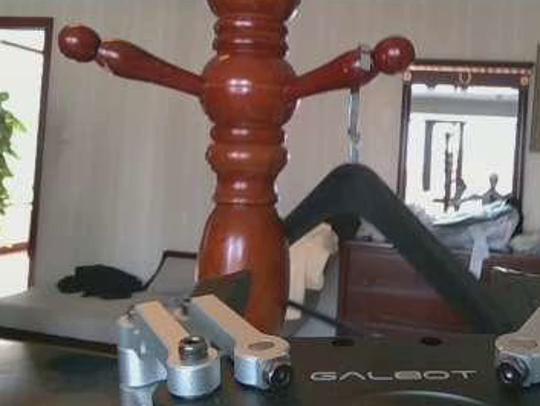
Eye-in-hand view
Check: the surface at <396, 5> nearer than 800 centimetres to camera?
yep
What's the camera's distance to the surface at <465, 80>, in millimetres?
About 3332 millimetres.
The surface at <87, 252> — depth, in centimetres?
About 418.7 centimetres from the camera.
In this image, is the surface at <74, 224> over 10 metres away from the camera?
nope
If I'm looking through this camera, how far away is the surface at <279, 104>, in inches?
It's 20.2 inches away.
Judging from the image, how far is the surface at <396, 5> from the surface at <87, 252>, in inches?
It's about 100.6 inches.
